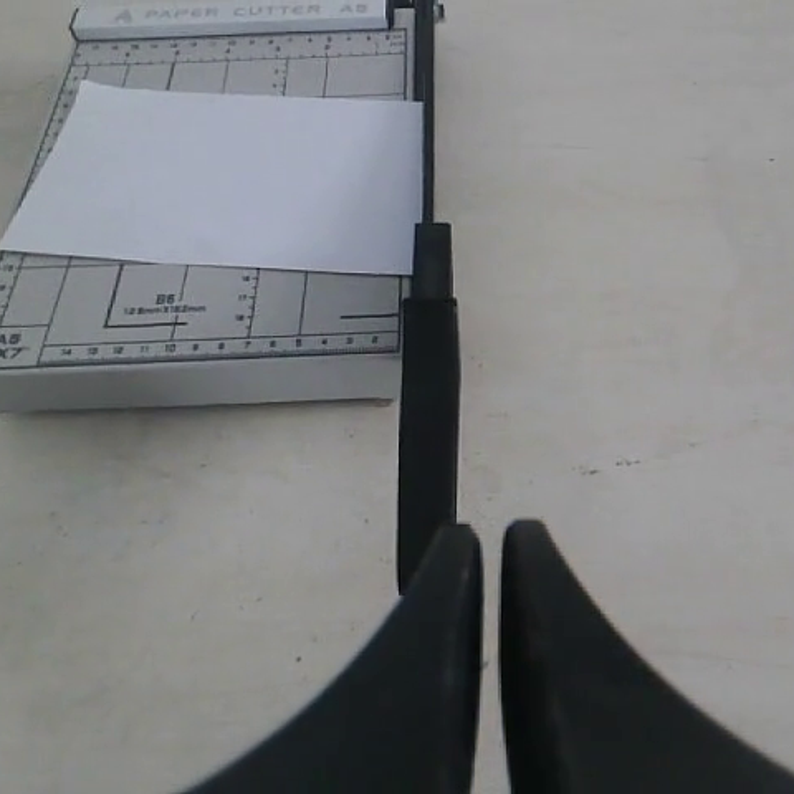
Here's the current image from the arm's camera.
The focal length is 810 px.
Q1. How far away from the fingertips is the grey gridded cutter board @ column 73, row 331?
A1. Estimated at 273 mm.

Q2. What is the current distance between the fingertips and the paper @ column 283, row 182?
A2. The gap is 294 mm.

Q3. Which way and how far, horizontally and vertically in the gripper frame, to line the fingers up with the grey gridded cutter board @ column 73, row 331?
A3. Move the gripper 166 mm to the left and 32 mm down.

